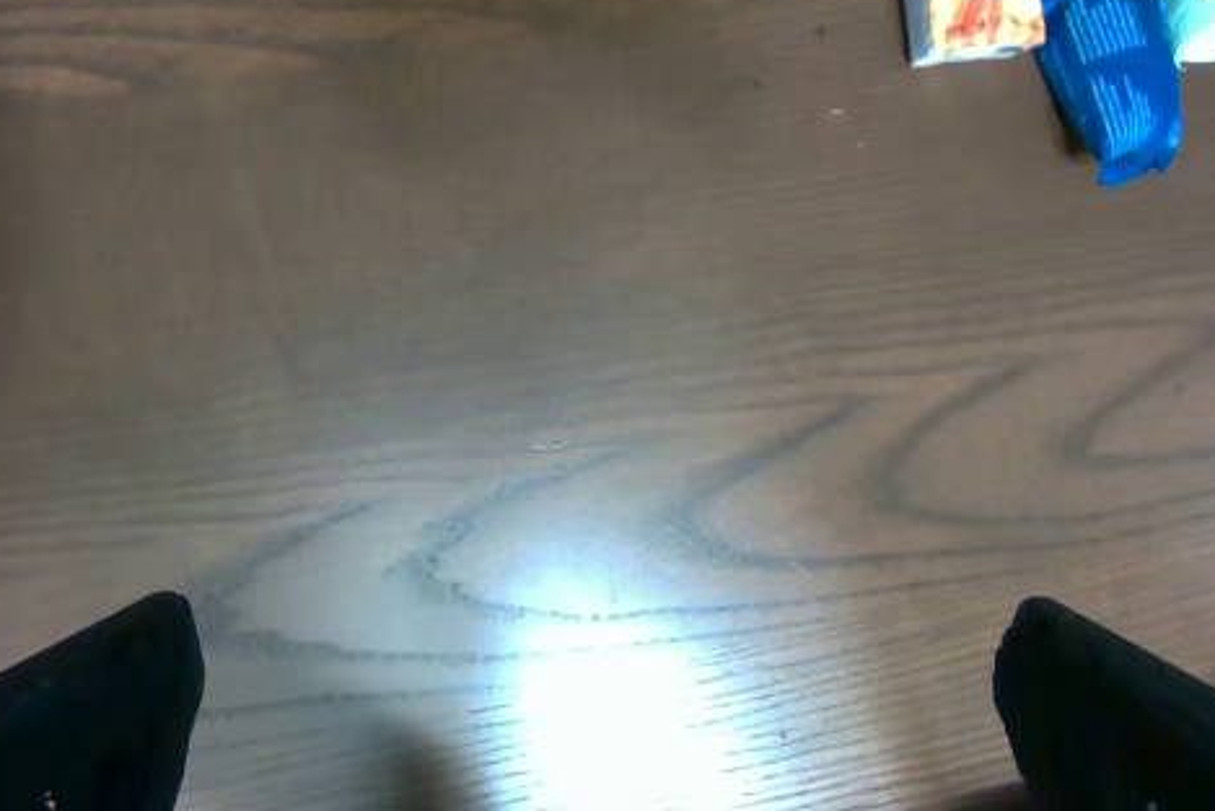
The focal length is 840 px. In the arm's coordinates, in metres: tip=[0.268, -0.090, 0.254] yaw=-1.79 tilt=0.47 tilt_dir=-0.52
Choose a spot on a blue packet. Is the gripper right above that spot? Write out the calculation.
Blue packet: at (1110, 55)
Going straight down, the gripper lands at: (496, 417)
Error right in the picture ≈ 0.266 m
Error up in the picture ≈ 0.161 m
Picture right, in the arm's axes = (cos(yaw), sin(yaw)) = (cos(-1.79), sin(-1.79)) = (-0.217, -0.976)
Picture up, in the arm's axes = (-sin(yaw), cos(yaw)) = (0.976, -0.217)
Move = error right · picture right + error up · picture up = 0.266 · (-0.217, -0.976) + 0.161 · (0.976, -0.217) = (0.099, -0.295) m
Target = tip + move = (0.268, -0.090) + (0.099, -0.295) = (0.367, -0.385) m
Distance to move = √(0.099² + (-0.295)²) = 0.311 m
Lined up (within 0.02 m)? 0.311 ≥ 0.02, so no
